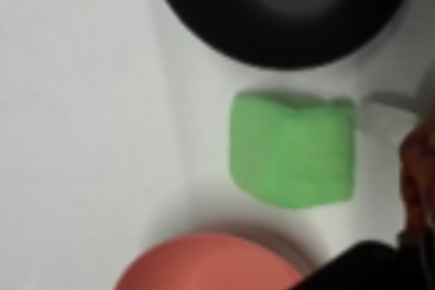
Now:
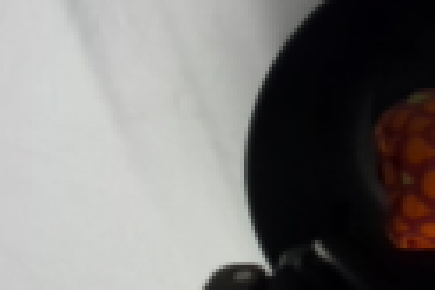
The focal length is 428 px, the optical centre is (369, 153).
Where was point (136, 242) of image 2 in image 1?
out of view
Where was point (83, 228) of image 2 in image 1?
out of view
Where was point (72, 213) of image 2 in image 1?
out of view
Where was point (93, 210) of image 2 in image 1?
out of view
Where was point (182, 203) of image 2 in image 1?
out of view
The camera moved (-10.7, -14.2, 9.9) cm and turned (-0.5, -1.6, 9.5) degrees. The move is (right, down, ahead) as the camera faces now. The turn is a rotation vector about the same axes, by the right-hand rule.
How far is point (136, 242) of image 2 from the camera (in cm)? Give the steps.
Same point in image 1: out of view, so can't triangulate
Depth by eye ≈ 24.3 cm
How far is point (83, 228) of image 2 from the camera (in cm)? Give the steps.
Same point in image 1: out of view, so can't triangulate
Depth by eye ≈ 24.2 cm
